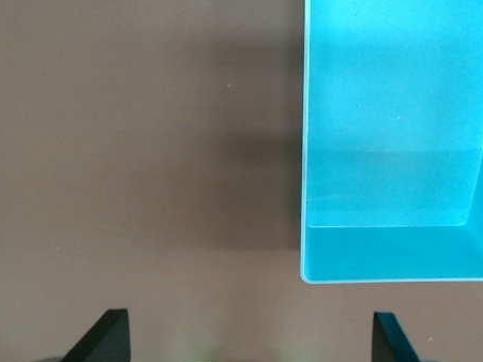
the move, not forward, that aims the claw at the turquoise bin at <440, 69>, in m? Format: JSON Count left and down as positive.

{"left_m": -0.192, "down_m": -0.140}

